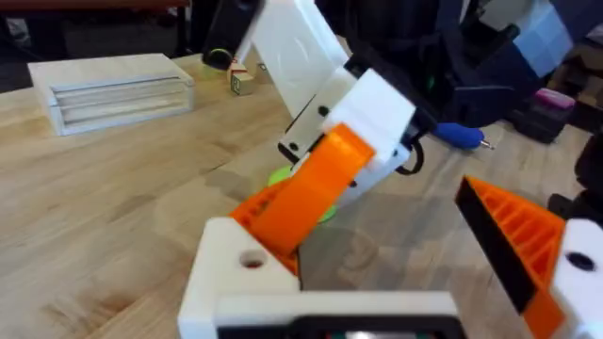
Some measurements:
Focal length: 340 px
Prompt: Guess how far the holder at (118, 92) is from the lens.
a) 330 mm
b) 477 mm
Response: b) 477 mm

Prompt: i need the depth for the spot at (534, 115)
a) 674 mm
b) 1406 mm
Response: a) 674 mm

Prompt: camera to the spot at (478, 212) distance pls
a) 836 mm
b) 479 mm
c) 157 mm
d) 274 mm
Response: c) 157 mm

Prompt: For this photo, is the spot at (20, 69) or the spot at (175, 34) closer to the camera?
a) the spot at (175, 34)
b) the spot at (20, 69)
Response: b) the spot at (20, 69)

Prompt: Compute the norm of the vector from the spot at (175, 34) to the spot at (40, 261).
a) 3556 mm
b) 5836 mm
Response: a) 3556 mm

Prompt: How far is the spot at (40, 261) from me, looking through this camera?
a) 137 mm
b) 64 mm
c) 296 mm
Response: c) 296 mm

Prompt: How long would a straight line from the spot at (20, 69) to the holder at (118, 92) be?
a) 4093 mm
b) 2535 mm
Response: b) 2535 mm

